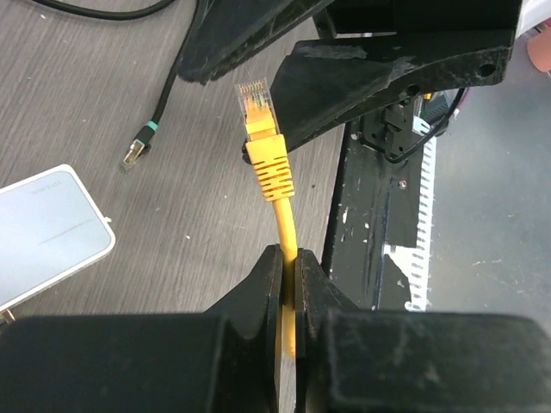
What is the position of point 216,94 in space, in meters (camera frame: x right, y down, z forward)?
(-0.056, -0.107, 0.356)

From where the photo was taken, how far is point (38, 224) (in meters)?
0.25

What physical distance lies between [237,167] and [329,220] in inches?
4.40

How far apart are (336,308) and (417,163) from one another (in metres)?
0.40

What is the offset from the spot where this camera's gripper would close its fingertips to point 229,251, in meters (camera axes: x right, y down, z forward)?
(-0.043, 0.021, 0.176)

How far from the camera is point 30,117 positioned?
28.5 centimetres

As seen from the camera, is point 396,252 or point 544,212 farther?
point 544,212

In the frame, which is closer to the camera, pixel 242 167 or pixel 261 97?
pixel 261 97

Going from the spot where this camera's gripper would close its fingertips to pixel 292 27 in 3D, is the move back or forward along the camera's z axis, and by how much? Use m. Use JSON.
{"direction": "back", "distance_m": 0.025}

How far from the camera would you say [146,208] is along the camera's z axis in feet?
1.00

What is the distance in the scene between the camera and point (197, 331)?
1.53 inches

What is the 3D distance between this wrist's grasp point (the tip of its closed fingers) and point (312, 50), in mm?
103

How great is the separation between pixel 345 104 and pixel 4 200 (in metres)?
0.23

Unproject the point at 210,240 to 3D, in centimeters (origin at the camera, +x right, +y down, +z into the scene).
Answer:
(-5.5, 2.9, 32.1)

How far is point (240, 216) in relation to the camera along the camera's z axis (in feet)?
1.11

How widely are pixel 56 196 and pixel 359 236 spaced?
0.893 ft

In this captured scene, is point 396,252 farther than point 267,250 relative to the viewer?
Yes

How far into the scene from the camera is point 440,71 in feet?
0.52

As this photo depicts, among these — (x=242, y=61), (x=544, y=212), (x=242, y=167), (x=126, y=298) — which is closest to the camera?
(x=242, y=61)

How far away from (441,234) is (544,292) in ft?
0.68

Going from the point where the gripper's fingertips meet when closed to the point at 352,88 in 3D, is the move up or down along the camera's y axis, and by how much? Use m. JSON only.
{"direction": "up", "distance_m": 0.071}

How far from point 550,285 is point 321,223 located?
38.7 cm

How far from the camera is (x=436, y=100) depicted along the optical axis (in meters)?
0.49

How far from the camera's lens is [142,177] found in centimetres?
30.9

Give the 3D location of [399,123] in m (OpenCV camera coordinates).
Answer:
(0.149, -0.099, 0.436)

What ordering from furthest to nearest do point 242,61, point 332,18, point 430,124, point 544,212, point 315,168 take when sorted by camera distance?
point 544,212, point 430,124, point 315,168, point 332,18, point 242,61

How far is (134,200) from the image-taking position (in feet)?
0.99
